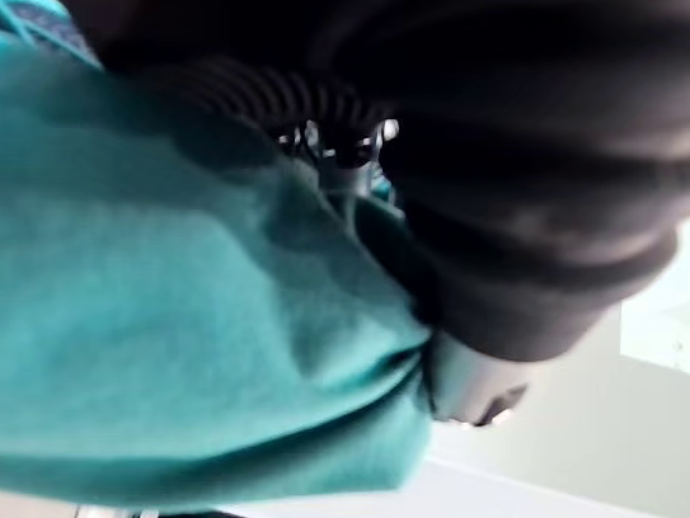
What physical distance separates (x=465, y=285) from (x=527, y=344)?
0.018m

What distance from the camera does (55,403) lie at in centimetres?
6.4

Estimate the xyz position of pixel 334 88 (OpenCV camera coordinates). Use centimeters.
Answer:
(-0.2, -3.1, 7.1)

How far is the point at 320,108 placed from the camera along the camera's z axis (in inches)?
3.12

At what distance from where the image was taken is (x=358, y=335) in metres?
0.070

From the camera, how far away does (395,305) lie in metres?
0.072

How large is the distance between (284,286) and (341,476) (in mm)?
43

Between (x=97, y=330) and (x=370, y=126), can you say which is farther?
(x=370, y=126)

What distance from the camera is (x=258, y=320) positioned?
6.9 cm

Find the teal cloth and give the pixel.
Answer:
(144, 320)

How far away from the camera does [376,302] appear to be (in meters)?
0.071

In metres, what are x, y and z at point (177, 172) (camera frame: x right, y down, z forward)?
(-0.030, -0.015, 0.068)

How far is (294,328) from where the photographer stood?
6.9cm

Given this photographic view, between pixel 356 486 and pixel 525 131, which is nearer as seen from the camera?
pixel 525 131

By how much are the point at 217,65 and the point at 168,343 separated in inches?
1.94

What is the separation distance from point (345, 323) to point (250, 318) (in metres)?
0.017

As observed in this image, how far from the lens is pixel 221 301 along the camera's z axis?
68 millimetres

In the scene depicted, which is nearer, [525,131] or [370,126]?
[525,131]
